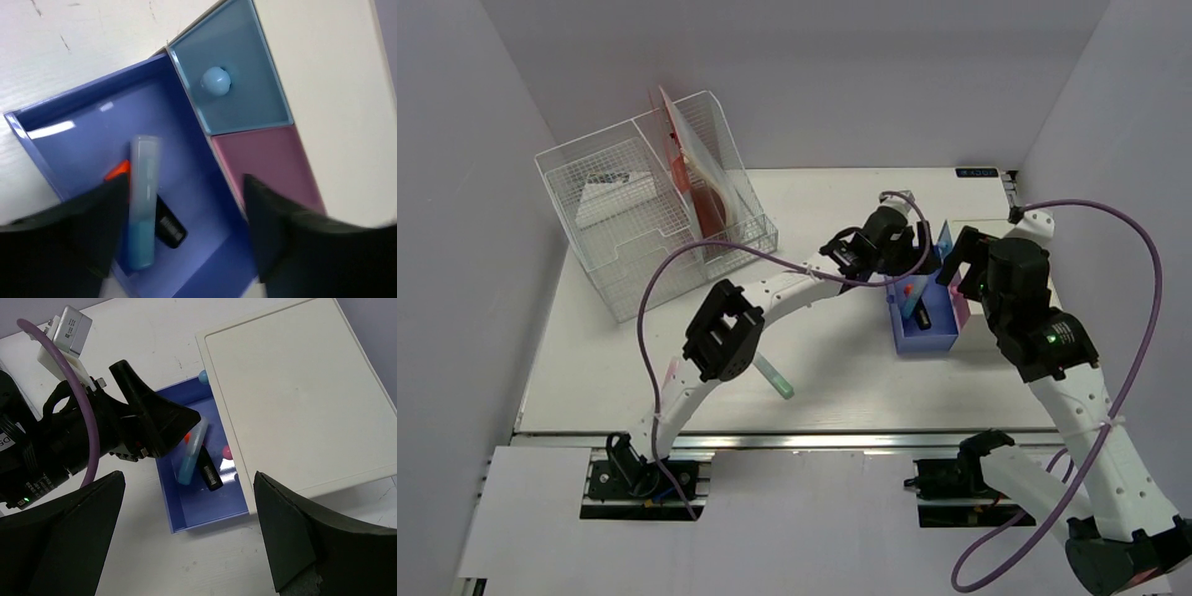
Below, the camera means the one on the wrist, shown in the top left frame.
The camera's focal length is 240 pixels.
### Estimate the distance from the camera to the open blue drawer at pixel <74, 133>.
Roughly 8.4 inches from the viewpoint.

### Along the line the hand is pointing, how far ahead of the fingertips does the light-blue pen at pixel <141, 211> lie?
About 0.5 inches.

### left or right of the jaws: the open blue drawer at pixel <74, 133>
Left.

### The light-blue pen at pixel <141, 211>: left or right of the hand?
left

